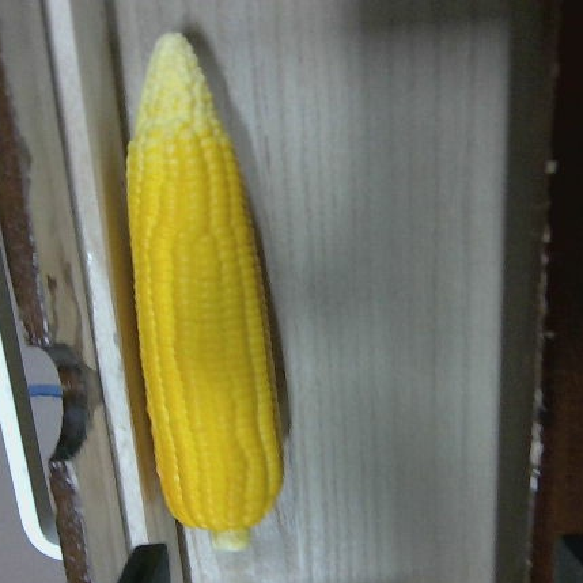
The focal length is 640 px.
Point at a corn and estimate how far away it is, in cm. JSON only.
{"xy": [200, 292], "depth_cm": 20.1}
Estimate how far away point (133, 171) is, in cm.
19.8
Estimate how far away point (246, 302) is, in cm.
21.1
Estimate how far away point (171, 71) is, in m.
0.20
